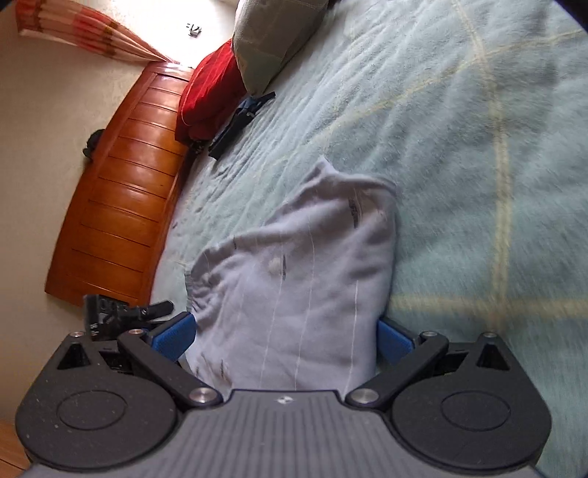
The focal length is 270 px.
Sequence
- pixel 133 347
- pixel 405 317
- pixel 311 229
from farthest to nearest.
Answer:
pixel 311 229 > pixel 405 317 > pixel 133 347

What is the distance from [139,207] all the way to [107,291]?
422 millimetres

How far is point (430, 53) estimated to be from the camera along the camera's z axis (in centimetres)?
14.9

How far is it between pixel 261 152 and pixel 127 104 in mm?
1311

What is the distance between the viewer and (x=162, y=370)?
65mm

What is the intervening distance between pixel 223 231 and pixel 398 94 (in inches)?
13.17

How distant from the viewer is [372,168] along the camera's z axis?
7.08 inches

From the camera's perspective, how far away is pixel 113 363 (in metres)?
0.072

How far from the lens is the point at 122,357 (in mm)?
74

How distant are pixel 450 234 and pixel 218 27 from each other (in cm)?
244.9

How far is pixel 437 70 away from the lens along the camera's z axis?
0.141m

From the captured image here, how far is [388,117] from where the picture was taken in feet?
0.583

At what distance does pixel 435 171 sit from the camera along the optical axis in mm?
133

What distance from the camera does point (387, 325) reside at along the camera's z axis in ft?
0.403

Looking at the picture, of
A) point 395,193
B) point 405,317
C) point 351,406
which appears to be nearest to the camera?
point 351,406

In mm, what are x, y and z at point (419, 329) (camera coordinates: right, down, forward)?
(63, 36, 114)

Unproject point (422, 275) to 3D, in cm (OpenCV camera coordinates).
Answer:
(6.7, 1.1, 12.3)

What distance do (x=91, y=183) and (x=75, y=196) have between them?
10.8 centimetres

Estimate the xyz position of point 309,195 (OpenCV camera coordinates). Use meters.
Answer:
(0.019, -0.045, 0.214)

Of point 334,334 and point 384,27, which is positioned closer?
point 334,334

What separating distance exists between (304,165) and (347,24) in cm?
28.7

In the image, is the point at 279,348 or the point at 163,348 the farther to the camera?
the point at 279,348

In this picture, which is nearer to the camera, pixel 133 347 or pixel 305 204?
pixel 133 347
